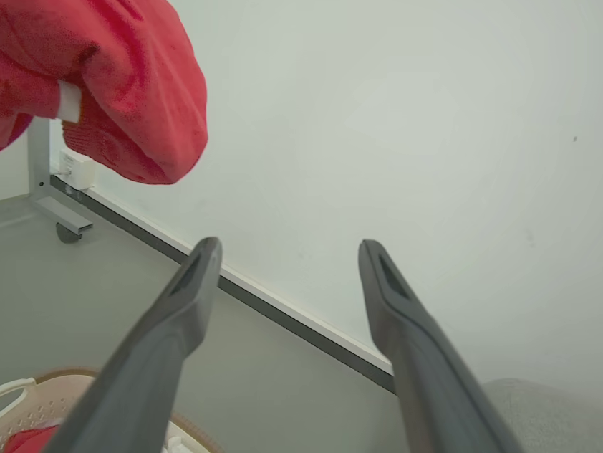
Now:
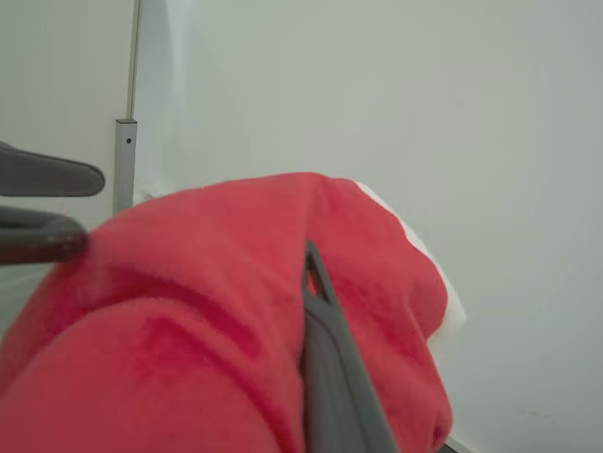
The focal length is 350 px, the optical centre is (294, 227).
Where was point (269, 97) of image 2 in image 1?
hidden
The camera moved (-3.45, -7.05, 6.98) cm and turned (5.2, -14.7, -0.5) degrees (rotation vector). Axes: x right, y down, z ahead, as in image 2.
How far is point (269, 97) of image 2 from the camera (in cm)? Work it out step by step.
Match in image 1: hidden, so can't triangulate
Depth by eye ≈ 57.3 cm
